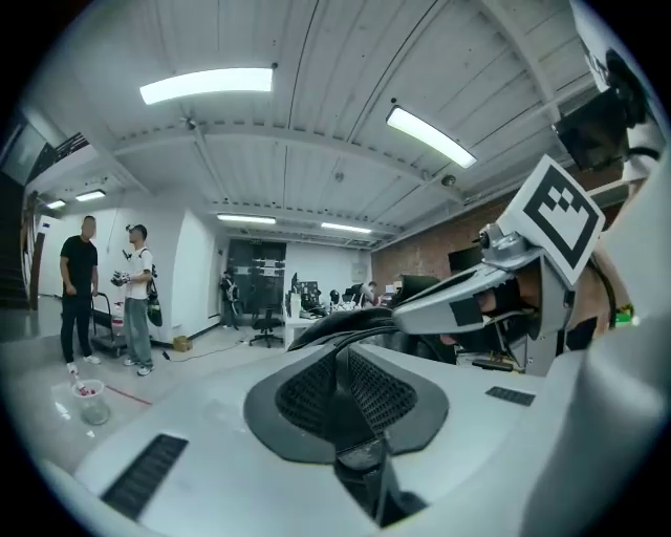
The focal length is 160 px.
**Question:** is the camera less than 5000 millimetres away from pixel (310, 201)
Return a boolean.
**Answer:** True

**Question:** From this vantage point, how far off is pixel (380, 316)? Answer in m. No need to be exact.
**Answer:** The z-distance from the camera to pixel (380, 316) is 0.27 metres.

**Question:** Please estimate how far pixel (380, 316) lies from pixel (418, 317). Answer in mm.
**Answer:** A string stretched from pixel (380, 316) to pixel (418, 317) would measure 154 millimetres.

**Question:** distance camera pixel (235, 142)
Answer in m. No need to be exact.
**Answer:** The range from the camera to pixel (235, 142) is 1.50 metres.

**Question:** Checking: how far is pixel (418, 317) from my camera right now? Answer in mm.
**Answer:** Measured from the camera, pixel (418, 317) is 125 millimetres away.

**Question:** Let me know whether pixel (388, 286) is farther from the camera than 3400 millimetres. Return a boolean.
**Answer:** True

